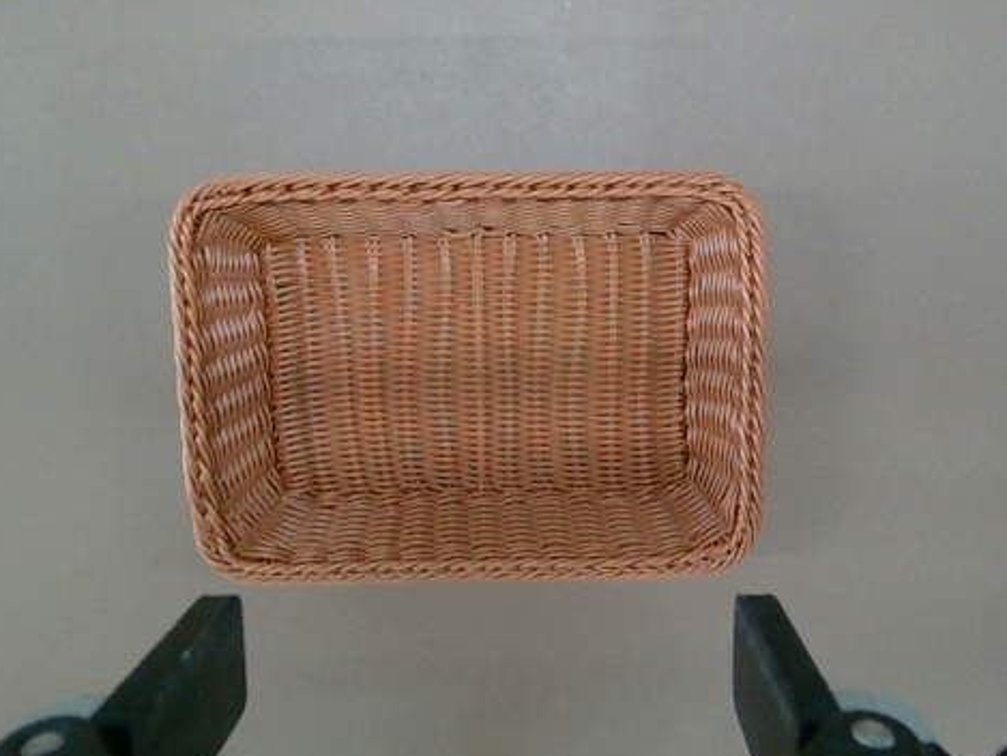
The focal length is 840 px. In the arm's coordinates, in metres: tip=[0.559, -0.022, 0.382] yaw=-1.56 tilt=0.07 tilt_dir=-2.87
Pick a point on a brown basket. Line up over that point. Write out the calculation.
Brown basket: at (454, 376)
Where the gripper would land: (516, 304)
Error right in the image ≈ -0.042 m
Error up in the image ≈ -0.047 m
Image right, in the arm's axes = (cos(yaw), sin(yaw)) = (cos(-1.56), sin(-1.56)) = (0.011, -1.000)
Image up, in the arm's axes = (-sin(yaw), cos(yaw)) = (1.000, 0.011)
Move = error right * image right + error up * image up = -0.042 * (0.011, -1.000) + (-0.047) * (1.000, 0.011) = (-0.047, 0.041) m
Target = tip + move = (0.559, -0.022) + (-0.047, 0.041) = (0.512, 0.019) m
Distance to move = sqrt((-0.047)^2 + 0.041^2) = 0.062 m
Already lined up (within 0.02 m)? 0.062 >= 0.02, so no
